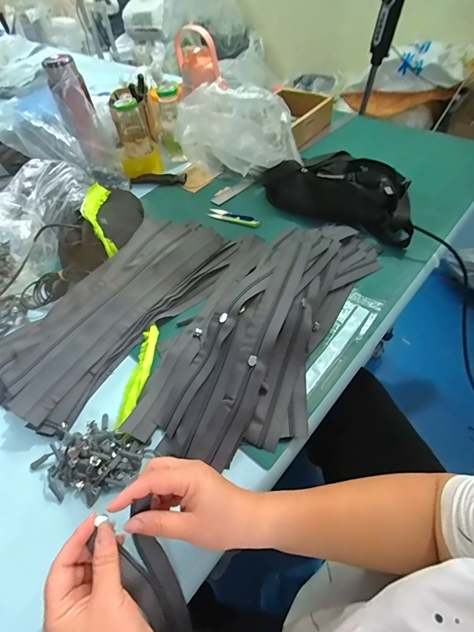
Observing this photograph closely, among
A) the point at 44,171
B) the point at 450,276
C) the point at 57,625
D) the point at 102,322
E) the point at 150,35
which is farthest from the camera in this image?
the point at 150,35

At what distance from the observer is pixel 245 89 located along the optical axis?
591mm

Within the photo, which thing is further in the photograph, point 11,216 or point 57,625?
point 11,216

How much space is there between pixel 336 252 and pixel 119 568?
1.708ft

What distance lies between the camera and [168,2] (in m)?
1.79

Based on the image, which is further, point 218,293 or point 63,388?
point 218,293

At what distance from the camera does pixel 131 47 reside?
6.727ft

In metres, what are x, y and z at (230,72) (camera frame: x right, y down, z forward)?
(-0.038, -1.367, 1.968)

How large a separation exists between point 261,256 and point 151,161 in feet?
1.46

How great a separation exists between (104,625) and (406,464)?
450 millimetres

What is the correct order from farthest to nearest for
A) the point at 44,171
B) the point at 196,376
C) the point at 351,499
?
the point at 44,171, the point at 196,376, the point at 351,499

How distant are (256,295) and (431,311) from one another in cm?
118.4

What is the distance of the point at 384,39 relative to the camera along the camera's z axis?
1.22 meters

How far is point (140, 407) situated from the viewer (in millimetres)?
470

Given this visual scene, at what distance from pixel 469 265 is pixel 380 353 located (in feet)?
1.65

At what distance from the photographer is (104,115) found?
2.954 ft

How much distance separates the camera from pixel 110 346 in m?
0.52

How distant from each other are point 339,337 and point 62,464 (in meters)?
0.41

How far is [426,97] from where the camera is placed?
1.53 meters

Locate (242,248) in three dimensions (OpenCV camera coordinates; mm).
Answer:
(9, -124, 646)

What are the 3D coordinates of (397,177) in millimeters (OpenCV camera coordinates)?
(310, -266, 677)

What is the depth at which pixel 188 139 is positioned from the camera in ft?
2.23

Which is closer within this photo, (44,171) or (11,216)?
(11,216)
